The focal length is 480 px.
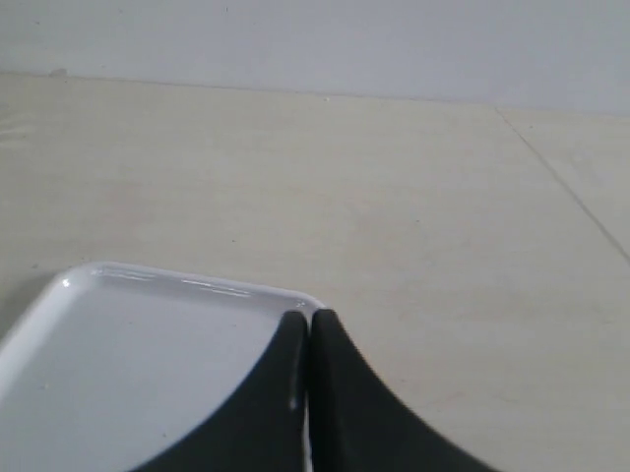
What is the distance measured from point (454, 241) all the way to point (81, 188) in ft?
1.111

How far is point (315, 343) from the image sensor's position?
0.098 meters

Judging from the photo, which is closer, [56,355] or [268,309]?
[56,355]

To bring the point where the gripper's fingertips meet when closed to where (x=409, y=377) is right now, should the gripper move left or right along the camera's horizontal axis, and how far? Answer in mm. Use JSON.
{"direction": "right", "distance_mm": 63}

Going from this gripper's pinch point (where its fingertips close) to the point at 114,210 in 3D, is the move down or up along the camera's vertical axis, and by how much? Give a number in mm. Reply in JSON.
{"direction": "up", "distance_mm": 36}

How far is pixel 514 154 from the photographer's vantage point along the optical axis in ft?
1.921

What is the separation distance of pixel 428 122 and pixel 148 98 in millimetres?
357

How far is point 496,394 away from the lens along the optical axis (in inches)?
12.38

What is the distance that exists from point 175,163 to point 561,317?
0.372 metres

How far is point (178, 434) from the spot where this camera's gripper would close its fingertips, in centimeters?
18.7

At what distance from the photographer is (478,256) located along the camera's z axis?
1.388 ft

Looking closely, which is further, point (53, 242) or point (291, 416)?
point (53, 242)

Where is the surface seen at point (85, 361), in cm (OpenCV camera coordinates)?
(-13.8, 8.9, 29.8)

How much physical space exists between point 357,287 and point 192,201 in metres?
0.173

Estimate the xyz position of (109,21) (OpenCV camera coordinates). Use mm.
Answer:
(-242, -233, 585)

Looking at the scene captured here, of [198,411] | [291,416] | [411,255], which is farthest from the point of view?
[411,255]

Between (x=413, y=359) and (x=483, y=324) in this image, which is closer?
(x=413, y=359)

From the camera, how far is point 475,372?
1.071 ft

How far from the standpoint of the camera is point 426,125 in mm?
625

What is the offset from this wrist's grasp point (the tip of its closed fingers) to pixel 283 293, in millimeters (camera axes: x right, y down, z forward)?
(-21, 25, 231)

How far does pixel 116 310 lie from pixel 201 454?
29.8 cm

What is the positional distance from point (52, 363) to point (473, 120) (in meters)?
0.561

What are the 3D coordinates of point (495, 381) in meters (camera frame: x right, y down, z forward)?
(0.121, 0.109, 0.322)

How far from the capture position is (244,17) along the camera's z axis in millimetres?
594

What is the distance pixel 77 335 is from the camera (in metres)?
0.313

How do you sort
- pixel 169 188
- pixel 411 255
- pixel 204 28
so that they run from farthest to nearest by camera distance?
pixel 204 28 → pixel 169 188 → pixel 411 255

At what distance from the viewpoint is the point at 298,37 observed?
0.614 meters
